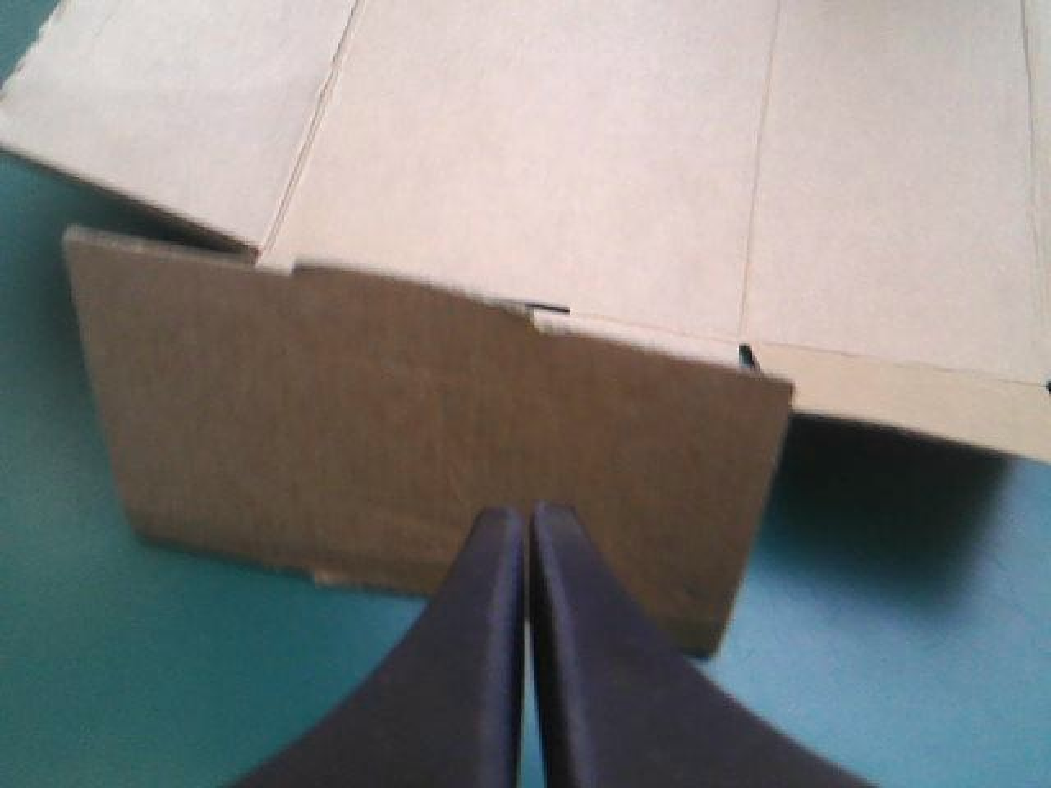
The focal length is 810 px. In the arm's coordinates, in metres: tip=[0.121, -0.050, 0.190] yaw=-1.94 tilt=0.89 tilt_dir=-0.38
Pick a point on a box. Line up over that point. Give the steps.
Box: at (516, 225)
Going straight down, the gripper lands at: (523, 693)
Error right in the image: about 0.001 m
Error up in the image: about 0.162 m
Image right, in the arm's axes = (cos(yaw), sin(yaw)) = (cos(-1.94), sin(-1.94)) = (-0.361, -0.933)
Image up, in the arm's axes = (-sin(yaw), cos(yaw)) = (0.933, -0.361)
Move = error right * image right + error up * image up = 0.001 * (-0.361, -0.933) + 0.162 * (0.933, -0.361) = (0.151, -0.059) m
Goal = tip + move = (0.121, -0.050) + (0.151, -0.059) = (0.272, -0.109) m
Length of the move = sqrt(0.151^2 + (-0.059)^2) = 0.162 m
Already lined up (within 0.02 m)? 0.162 >= 0.02, so no
